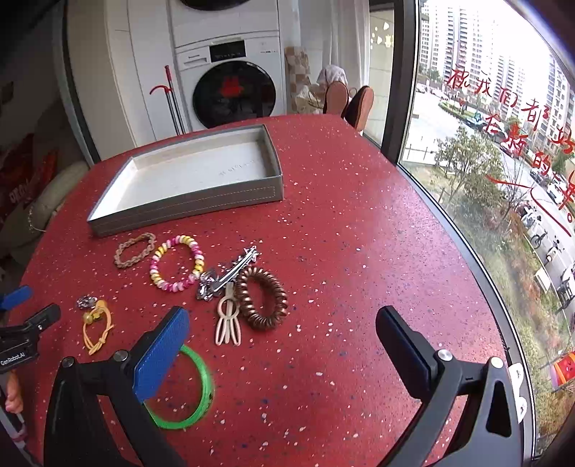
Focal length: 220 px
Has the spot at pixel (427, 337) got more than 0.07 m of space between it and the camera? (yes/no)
Yes
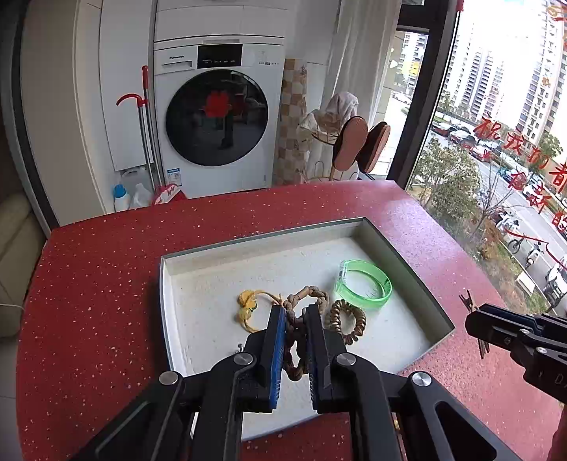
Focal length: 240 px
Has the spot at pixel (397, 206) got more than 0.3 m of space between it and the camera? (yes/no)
Yes
